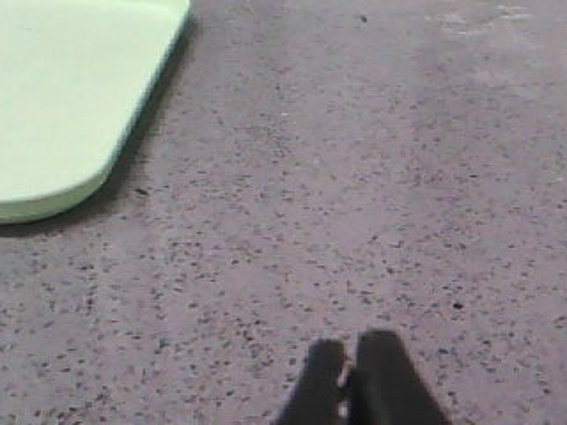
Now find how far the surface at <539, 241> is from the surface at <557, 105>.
14.3 cm
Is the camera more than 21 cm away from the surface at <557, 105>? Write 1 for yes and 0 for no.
1
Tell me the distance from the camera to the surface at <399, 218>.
32.0 cm
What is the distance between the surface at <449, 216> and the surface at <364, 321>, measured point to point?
7.7 cm
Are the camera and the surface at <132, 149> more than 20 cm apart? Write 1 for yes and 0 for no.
1
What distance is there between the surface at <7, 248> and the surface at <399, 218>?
13.4 cm
